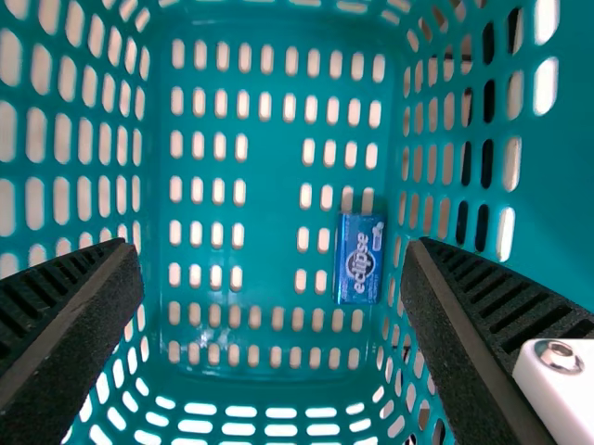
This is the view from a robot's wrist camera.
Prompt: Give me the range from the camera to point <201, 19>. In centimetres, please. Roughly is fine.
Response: 28 centimeters.

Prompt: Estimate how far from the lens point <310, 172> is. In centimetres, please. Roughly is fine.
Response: Point <310, 172> sits about 31 centimeters away.

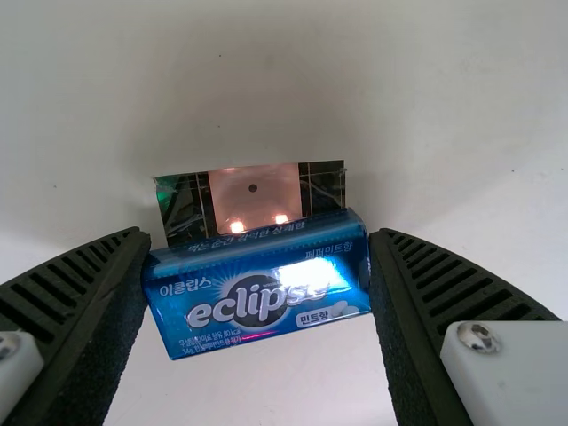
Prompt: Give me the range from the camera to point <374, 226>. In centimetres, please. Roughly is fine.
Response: 13 centimeters.

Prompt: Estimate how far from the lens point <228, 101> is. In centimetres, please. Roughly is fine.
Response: Point <228, 101> sits about 11 centimeters away.

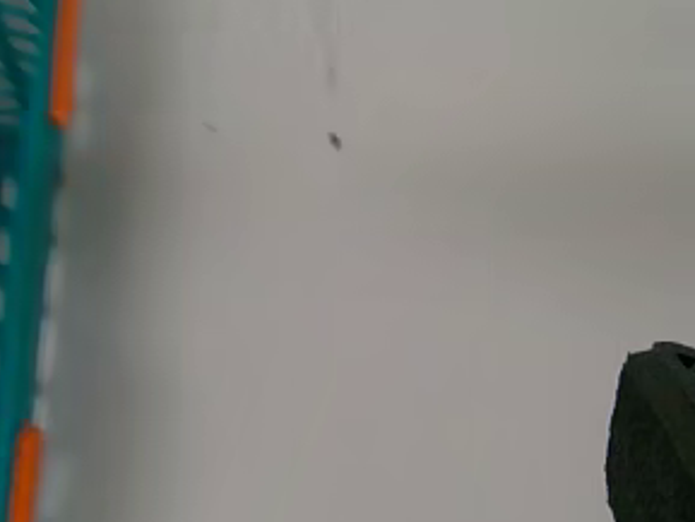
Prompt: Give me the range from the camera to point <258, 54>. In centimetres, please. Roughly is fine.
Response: 47 centimeters.

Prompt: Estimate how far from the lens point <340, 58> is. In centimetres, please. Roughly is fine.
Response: Point <340, 58> sits about 47 centimeters away.

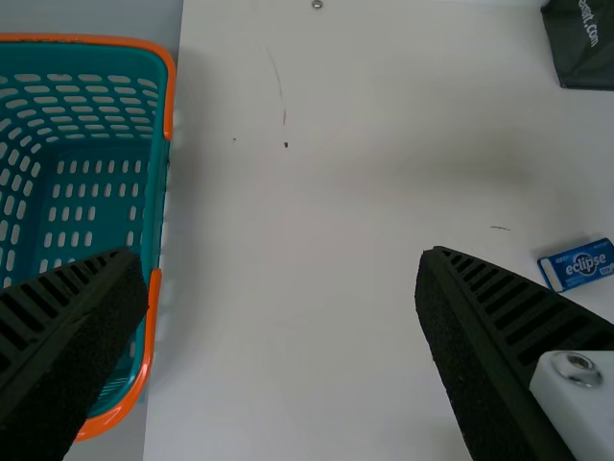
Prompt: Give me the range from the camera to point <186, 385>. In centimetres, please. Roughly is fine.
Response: 34 centimeters.

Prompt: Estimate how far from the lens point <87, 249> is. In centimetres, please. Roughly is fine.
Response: Point <87, 249> sits about 50 centimeters away.

